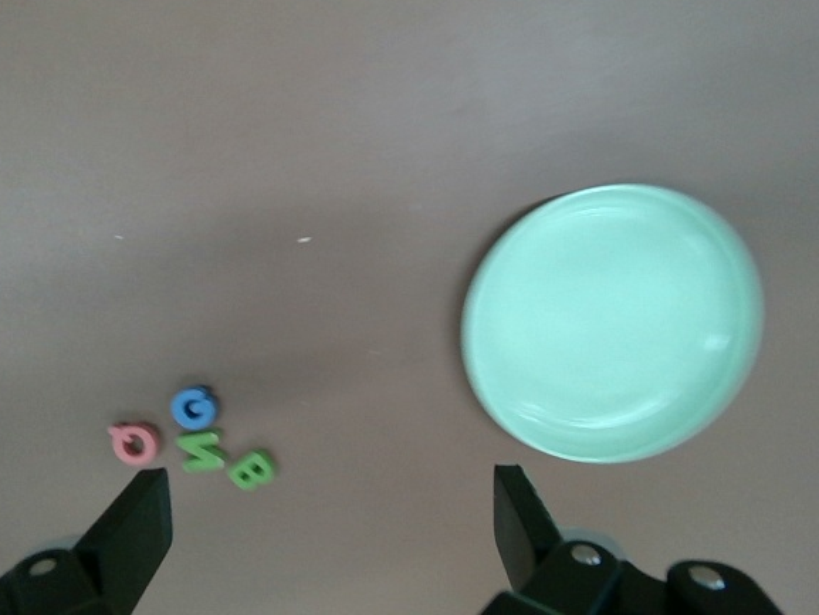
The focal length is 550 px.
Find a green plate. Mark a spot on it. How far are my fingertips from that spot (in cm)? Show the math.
Where the fingertips would meet: pixel (331, 476), depth: about 16.4 cm
Green plate: pixel (612, 316), depth: about 39.4 cm
Forward = object depth - fingertip depth = 39.4 - 16.4 = 23.0 cm
Right of the fingertips: about 18.7 cm
Down from the fingertips: about -3.1 cm
Total distance = sqrt(forward^2 + right^2 + down^2) = sqrt(23.0^2 + 18.7^2 + (-3.1)^2) = 29.8 cm
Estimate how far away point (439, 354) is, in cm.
40.5
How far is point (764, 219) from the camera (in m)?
0.382
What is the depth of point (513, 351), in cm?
39.9
